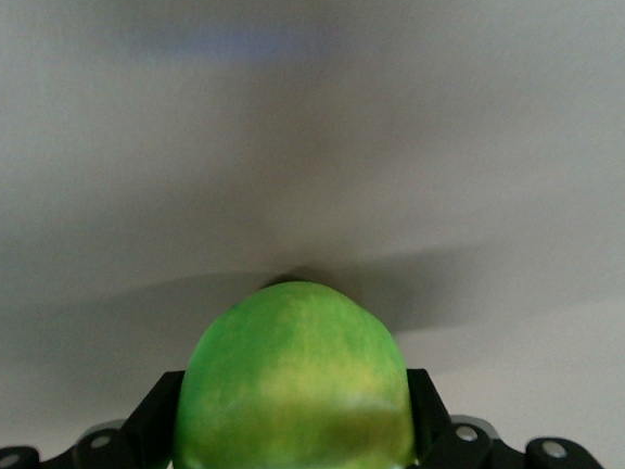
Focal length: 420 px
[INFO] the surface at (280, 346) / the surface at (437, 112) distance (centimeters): 8.4
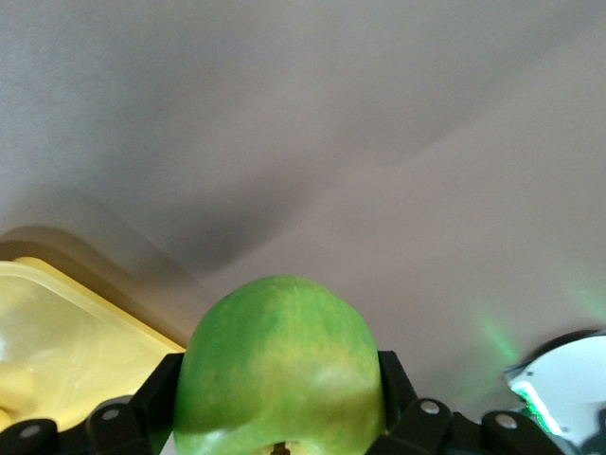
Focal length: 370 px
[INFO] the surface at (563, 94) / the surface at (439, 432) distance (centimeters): 28.1
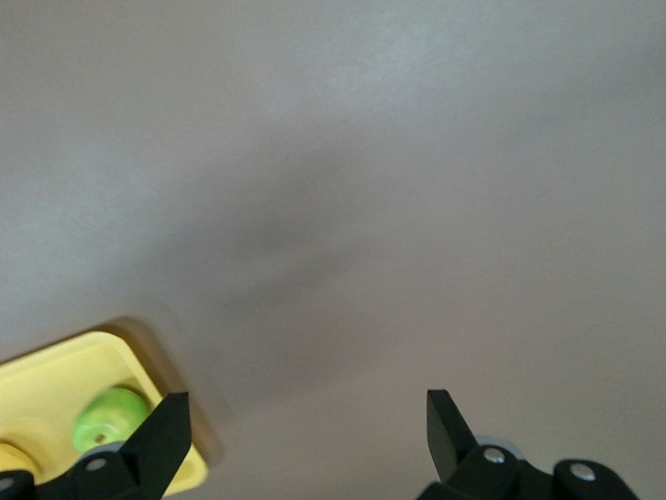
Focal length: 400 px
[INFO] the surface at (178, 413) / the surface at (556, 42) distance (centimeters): 46.1
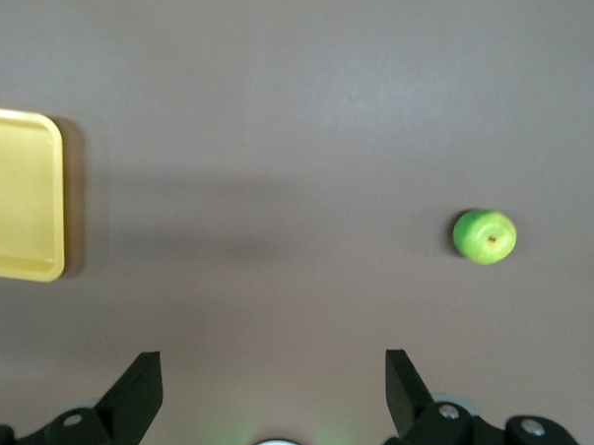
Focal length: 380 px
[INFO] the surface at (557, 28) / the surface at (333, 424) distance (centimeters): 72.7
